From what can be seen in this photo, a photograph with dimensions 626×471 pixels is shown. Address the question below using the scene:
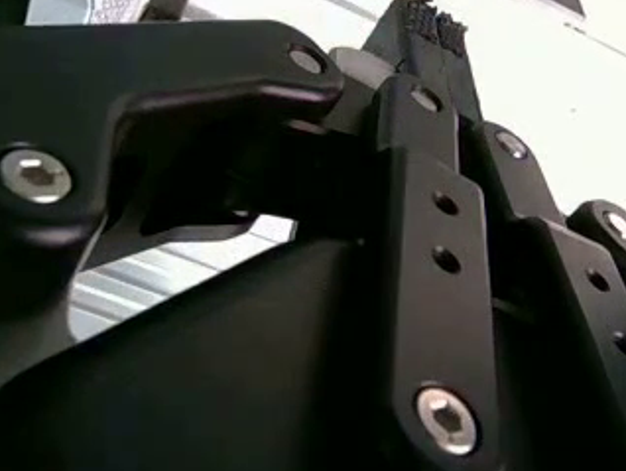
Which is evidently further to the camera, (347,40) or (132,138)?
(347,40)

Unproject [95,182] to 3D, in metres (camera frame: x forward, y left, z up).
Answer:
(0.079, 0.022, 0.005)

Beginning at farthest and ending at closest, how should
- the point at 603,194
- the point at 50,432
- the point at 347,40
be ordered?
1. the point at 603,194
2. the point at 347,40
3. the point at 50,432

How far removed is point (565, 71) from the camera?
15.09 inches

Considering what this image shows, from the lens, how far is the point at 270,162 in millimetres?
117

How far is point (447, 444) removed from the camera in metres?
0.069

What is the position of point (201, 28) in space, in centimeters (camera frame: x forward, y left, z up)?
(11.2, 1.6, 3.0)

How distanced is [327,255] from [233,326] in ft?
0.064

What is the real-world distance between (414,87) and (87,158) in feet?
0.219

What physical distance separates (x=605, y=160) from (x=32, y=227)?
0.395m

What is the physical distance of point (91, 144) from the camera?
0.083m

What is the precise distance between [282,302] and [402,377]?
0.70 inches

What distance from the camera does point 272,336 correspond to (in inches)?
3.16

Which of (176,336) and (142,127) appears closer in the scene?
(176,336)

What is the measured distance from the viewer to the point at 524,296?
107 mm

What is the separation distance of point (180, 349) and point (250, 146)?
47mm

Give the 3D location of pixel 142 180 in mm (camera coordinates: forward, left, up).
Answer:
(103, 22, 7)

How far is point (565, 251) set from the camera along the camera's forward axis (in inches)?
4.18

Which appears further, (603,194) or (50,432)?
(603,194)

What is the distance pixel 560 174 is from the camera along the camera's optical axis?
1.399 feet

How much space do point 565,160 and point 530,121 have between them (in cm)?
3.4

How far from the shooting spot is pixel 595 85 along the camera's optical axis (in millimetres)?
387

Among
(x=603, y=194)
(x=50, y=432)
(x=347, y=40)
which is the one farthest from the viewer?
(x=603, y=194)
